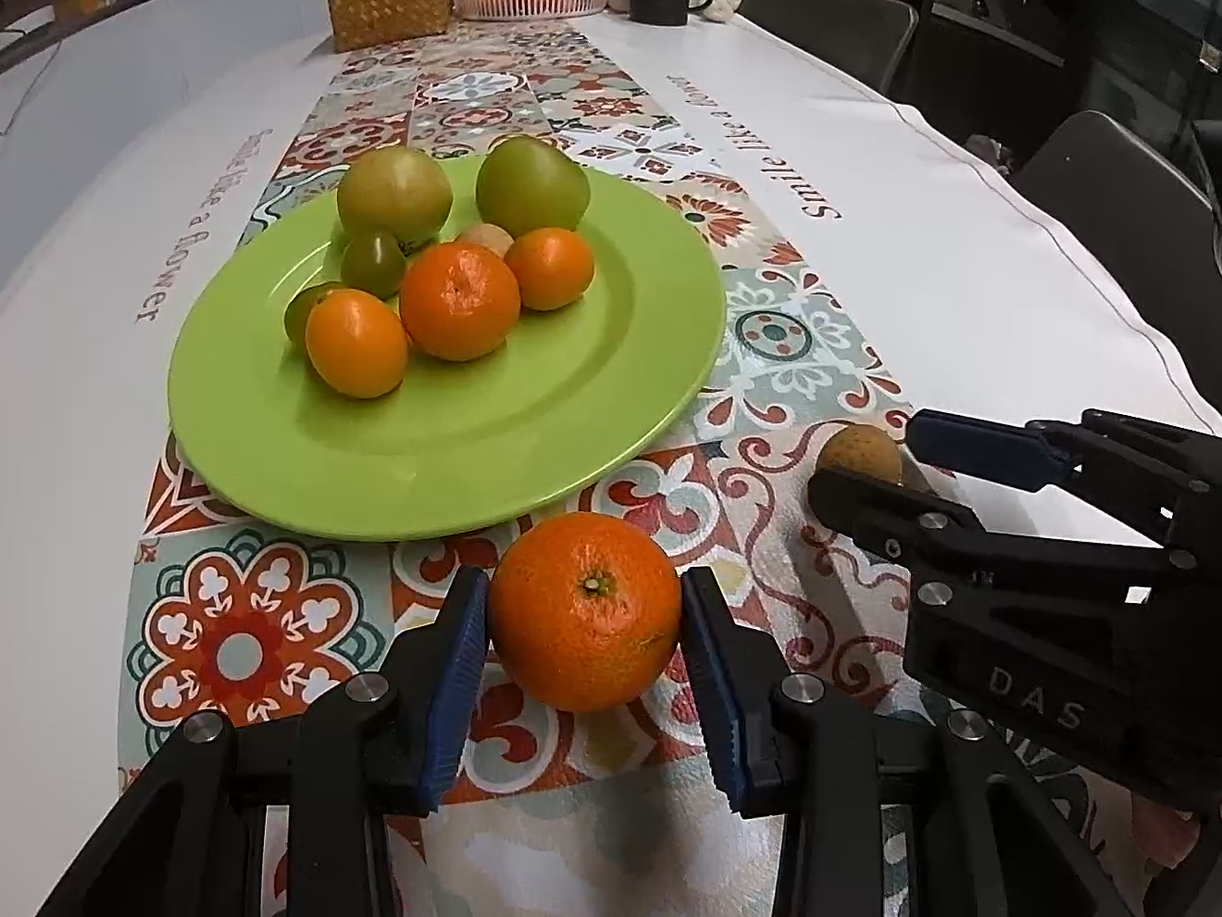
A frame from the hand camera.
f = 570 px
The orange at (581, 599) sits 9.7 centimeters from the camera.
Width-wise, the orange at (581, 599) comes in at 3.6 centimeters.
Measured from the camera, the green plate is 16.8 centimeters away.
